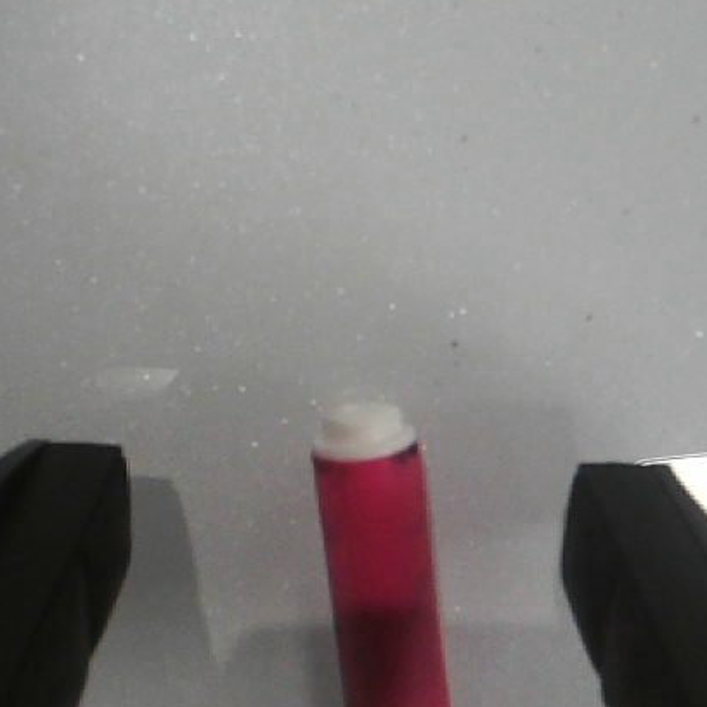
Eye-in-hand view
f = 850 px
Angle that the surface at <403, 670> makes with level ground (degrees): 9
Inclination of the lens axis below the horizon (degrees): 84
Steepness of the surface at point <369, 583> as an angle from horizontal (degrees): 11
